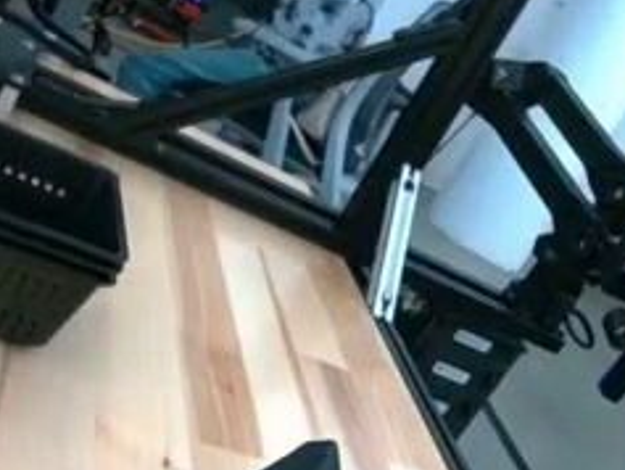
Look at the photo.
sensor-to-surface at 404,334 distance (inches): 35.6
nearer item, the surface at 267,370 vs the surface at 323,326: surface at 267,370
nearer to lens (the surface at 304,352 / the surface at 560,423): surface at 304,352
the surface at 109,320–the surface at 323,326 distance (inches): 7.9
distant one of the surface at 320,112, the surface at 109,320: surface at 320,112
